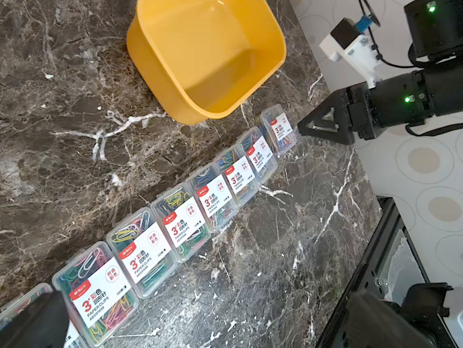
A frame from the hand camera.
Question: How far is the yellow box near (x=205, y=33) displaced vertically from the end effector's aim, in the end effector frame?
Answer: up: 2.0 centimeters

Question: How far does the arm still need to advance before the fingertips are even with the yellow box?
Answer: 41.0 centimeters

